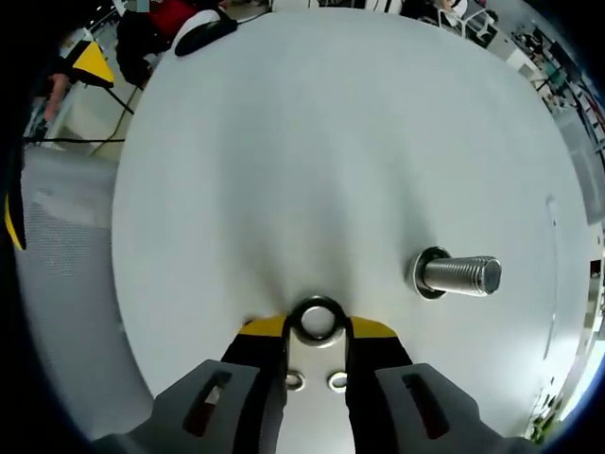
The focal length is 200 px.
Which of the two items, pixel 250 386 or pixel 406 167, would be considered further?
pixel 406 167

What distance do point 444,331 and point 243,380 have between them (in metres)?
0.151

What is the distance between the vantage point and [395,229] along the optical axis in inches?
5.18

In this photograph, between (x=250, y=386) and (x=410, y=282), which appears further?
(x=410, y=282)

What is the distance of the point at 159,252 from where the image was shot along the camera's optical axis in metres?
0.131

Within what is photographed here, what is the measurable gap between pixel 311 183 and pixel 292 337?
0.106 metres

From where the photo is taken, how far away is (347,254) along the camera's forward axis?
12.9 centimetres

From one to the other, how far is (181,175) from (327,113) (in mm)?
134

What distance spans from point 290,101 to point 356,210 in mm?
112

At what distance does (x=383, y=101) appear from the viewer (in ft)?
0.489

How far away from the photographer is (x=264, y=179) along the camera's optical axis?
0.452 ft

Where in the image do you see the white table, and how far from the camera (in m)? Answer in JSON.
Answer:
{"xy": [312, 151], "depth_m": 0.141}

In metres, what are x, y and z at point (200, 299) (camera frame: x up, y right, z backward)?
(-0.050, -0.080, -0.126)

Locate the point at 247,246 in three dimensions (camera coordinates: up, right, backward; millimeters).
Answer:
(-10, -42, -131)

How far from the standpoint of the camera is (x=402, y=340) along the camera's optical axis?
4.70 inches

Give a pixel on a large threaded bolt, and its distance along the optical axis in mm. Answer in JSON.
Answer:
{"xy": [458, 274], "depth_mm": 77}

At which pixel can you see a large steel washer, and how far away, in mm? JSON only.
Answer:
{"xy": [316, 320], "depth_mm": 123}

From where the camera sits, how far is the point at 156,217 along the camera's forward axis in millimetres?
136

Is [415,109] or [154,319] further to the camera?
[415,109]

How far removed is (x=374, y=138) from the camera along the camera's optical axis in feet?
0.467
